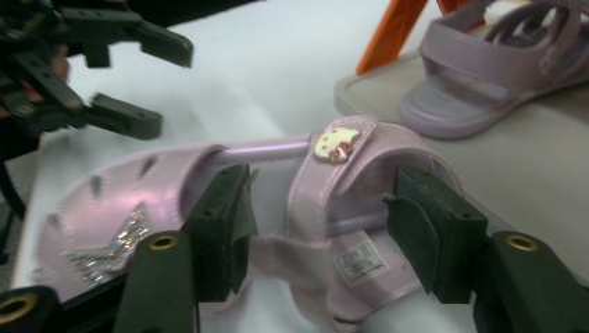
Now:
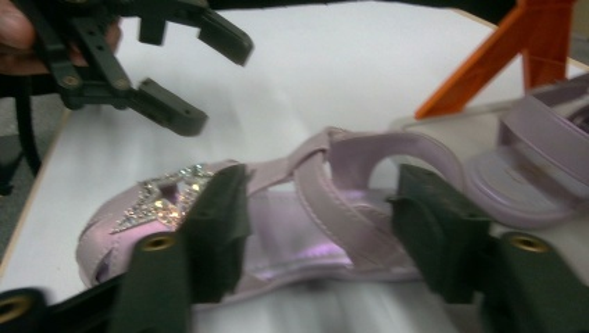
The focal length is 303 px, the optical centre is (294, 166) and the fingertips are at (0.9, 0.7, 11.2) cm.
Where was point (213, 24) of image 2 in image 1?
[150, 34]
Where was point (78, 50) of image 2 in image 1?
[29, 85]
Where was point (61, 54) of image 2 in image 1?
[12, 88]
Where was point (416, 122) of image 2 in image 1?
[358, 78]
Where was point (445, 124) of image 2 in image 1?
[385, 73]
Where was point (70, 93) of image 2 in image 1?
[28, 122]
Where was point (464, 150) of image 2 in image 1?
[402, 90]
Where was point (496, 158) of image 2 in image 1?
[427, 87]
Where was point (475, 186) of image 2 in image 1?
[412, 114]
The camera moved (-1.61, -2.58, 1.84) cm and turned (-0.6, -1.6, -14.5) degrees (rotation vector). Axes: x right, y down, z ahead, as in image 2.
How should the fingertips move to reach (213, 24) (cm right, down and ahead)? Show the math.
In image 1: (150, 34)
Lens distortion: small
Without the rotation = (150, 34) rotated by (0.6, 1.6, 14.5) degrees = (197, 1)
Parallax in y = 1 - 24 = -23 px
Pixels from centre = 1 - 166 = -165 px
Depth = (focal length · move down - pixels from centre · move ahead) / parallax = (303 · (-2.58) - (-165) · 1.84) / (-23) = (-781.74 - (-303.6)) / (-23) = -478.14 / (-23) = 20.8 cm
Right of the camera = (x - centre x) · depth / focal length = (213 - 294) · 20.8 / 303 = -5.6 cm
Down from the camera = (y - centre y) · depth / focal length = (24 - 166) · 20.8 / 303 = -9.7 cm
From the fingertips = (right, down, depth) - fingertips = (-5.6, -9.7, 20.8) - (0.9, 0.7, 11.2) = (-6.5, -10.4, 9.6) cm
Would closing now pinch that exact spot? no
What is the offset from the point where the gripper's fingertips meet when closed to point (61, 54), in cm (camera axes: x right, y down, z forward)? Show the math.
In image 1: (12, 88)
Lens distortion: small
Without the rotation = (12, 88) rotated by (0.6, 1.6, 14.5) degrees = (54, 21)
Parallax in y = 21 - 54 = -33 px
Pixels from centre = 21 - 166 = -145 px
Depth = (focal length · move down - pixels from centre · move ahead) / parallax = (303 · (-2.58) - (-145) · 1.84) / (-33) = (-781.74 - (-266.8)) / (-33) = -514.94 / (-33) = 15.6 cm
Right of the camera = (x - centre x) · depth / focal length = (61 - 294) · 15.6 / 303 = -12.0 cm
Down from the camera = (y - centre y) · depth / focal length = (54 - 166) · 15.6 / 303 = -5.8 cm
From the fingertips = (right, down, depth) - fingertips = (-12.0, -5.8, 15.6) - (0.9, 0.7, 11.2) = (-12.9, -6.5, 4.4) cm
Would closing now pinch that exact spot? no
